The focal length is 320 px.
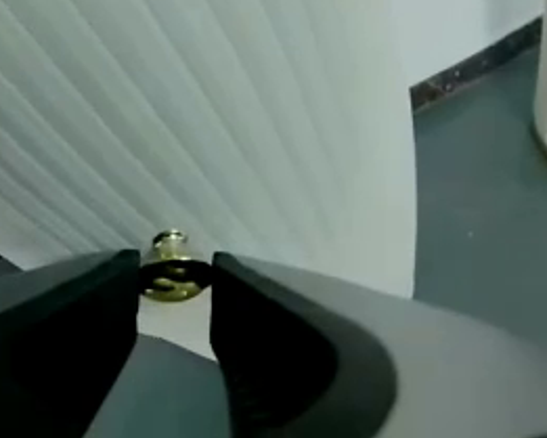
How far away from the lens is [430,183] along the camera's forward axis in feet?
2.37

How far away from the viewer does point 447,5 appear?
59.6 cm

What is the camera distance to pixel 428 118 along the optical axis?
2.530ft

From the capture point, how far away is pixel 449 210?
69.8cm

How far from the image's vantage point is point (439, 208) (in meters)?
0.70

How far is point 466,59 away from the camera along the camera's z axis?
736mm

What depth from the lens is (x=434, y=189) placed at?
717 millimetres

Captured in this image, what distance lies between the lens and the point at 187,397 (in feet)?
2.19

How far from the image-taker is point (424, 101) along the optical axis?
2.613ft
